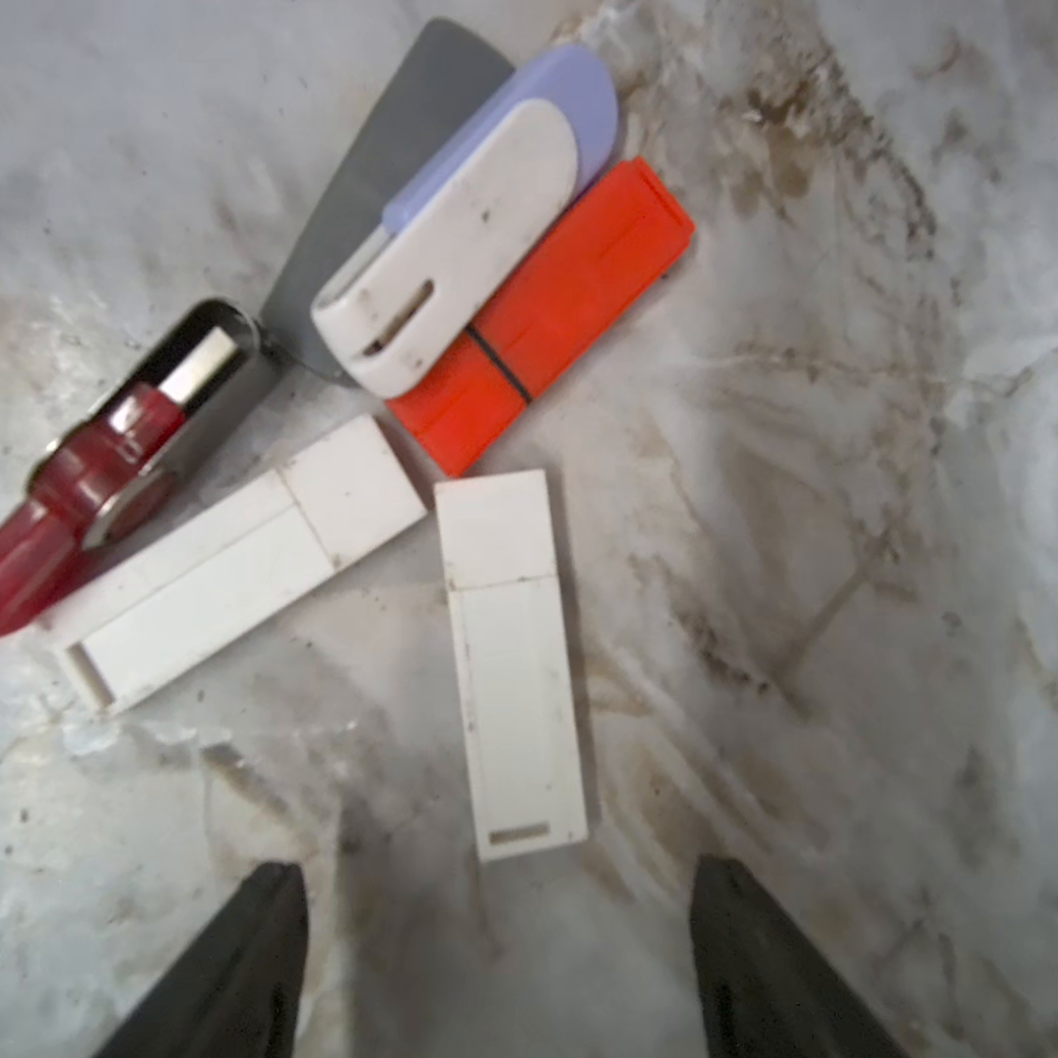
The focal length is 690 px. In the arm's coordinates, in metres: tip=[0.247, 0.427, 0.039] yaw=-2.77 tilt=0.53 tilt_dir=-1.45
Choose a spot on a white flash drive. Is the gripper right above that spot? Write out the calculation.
White flash drive: pixel (518, 661)
Going straight down, the gripper lands at: (497, 858)
Error right in the picture ~ 0.004 m
Error up in the picture ~ 0.029 m
Picture right, in the arm's axes = (cos(yaw), sin(yaw)) = (cos(-2.77), sin(-2.77)) = (-0.932, -0.363)
Picture up, in the arm's axes = (-sin(yaw), cos(yaw)) = (0.363, -0.932)
Move = error right * picture right + error up * picture up = 0.004 * (-0.932, -0.363) + 0.029 * (0.363, -0.932) = (0.007, -0.028) m
Target = tip + move = (0.247, 0.427) + (0.007, -0.028) = (0.254, 0.399) m
Distance to move = sqrt(0.007**2 + (-0.028)**2) = 0.029 m
Lined up (within 0.02 m)? 0.029 >= 0.02, so no
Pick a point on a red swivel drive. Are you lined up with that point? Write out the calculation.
Red swivel drive: pixel (91, 503)
Going straight down, the gripper lands at: (497, 858)
Error right in the picture ~ -0.055 m
Error up in the picture ~ 0.049 m
Picture right, in the arm's axes = (cos(yaw), sin(yaw)) = (cos(-2.77), sin(-2.77)) = (-0.932, -0.363)
Picture up, in the arm's axes = (-sin(yaw), cos(yaw)) = (0.363, -0.932)
Move = error right * picture right + error up * picture up = -0.055 * (-0.932, -0.363) + 0.049 * (0.363, -0.932) = (0.069, -0.026) m
Target = tip + move = (0.247, 0.427) + (0.069, -0.026) = (0.316, 0.401) m
Distance to move = sqrt(0.069**2 + (-0.026)**2) = 0.074 m
Lined up (within 0.02 m)? 0.074 >= 0.02, so no
